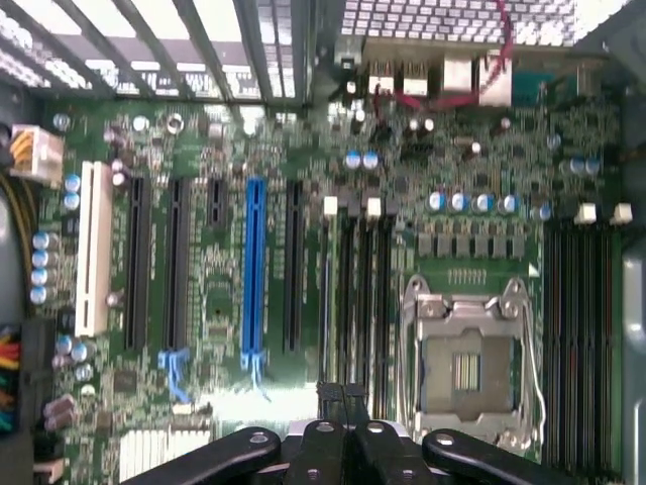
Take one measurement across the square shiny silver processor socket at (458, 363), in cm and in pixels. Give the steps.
True size ≈ 7.6 cm
Endpoints: (399, 362), (536, 366)
Size in the image = √((536 − 399)² + (366 − 362)²) = 137 px
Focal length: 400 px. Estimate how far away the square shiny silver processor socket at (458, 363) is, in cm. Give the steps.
Distance = focal length × true size ÷ size in the image = 400 × 7.6 ÷ 137 = 22.2 cm
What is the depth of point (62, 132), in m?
0.212
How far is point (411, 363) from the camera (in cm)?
21.5
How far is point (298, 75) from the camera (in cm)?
18.2
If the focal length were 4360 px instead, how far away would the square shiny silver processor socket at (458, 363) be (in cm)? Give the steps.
Distance = focal length × true size ÷ size in the image = 4360 × 7.6 ÷ 137 = 241.9 cm
